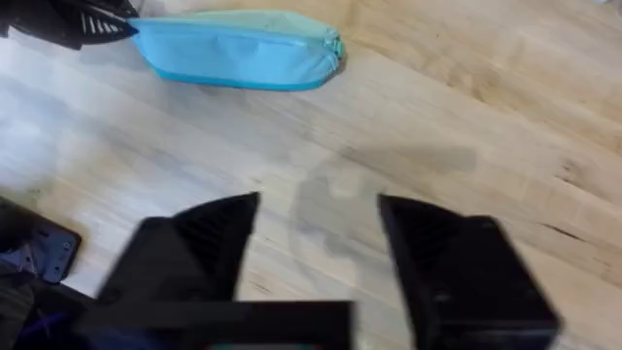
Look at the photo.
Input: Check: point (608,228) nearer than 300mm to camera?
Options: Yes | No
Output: No
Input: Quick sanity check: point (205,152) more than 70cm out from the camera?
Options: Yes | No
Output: No
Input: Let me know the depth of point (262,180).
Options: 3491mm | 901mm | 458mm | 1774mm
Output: 458mm
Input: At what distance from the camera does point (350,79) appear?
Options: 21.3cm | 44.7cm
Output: 44.7cm
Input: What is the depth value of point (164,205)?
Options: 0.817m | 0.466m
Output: 0.466m
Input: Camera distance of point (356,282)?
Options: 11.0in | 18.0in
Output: 18.0in
